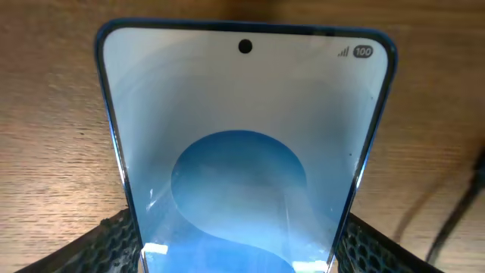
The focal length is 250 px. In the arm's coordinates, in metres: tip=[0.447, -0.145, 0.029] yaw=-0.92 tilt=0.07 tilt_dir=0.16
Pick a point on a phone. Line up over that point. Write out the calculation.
Phone: pixel (242, 136)
Spot straight below the gripper: (240, 224)
Offset right in the image: about 0.000 m
Offset up in the image: about 0.041 m
Image right, in the arm's axes = (cos(yaw), sin(yaw)) = (cos(-0.92), sin(-0.92)) = (0.606, -0.796)
Image up, in the arm's axes = (-sin(yaw), cos(yaw)) = (0.796, 0.606)
Move = offset right * image right + offset up * image up = 0.000 * (0.606, -0.796) + 0.041 * (0.796, 0.606) = (0.033, 0.025) m
Target = tip + move = (0.447, -0.145) + (0.033, 0.025) = (0.480, -0.120) m
Distance to move = sqrt(0.033^2 + 0.025^2) = 0.041 m
Lined up before the move (within 0.02 m)? 0.041 >= 0.02, so no
